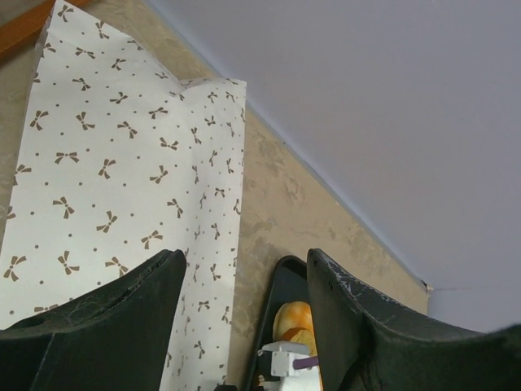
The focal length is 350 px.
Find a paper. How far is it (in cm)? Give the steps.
Pixel: (129, 174)
Opposite edges: (14, 177), (239, 217)
Size in pixels = √((239 - 14)² + (217 - 177)²) = 229 px
Actual size ≈ 21.4 cm
Depth = focal length × actual size / size in pixels = 350 × 21.4 / 229 = 32.7 cm
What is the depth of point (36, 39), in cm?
36.6
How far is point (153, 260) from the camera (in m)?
0.126
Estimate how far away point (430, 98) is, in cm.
47.7
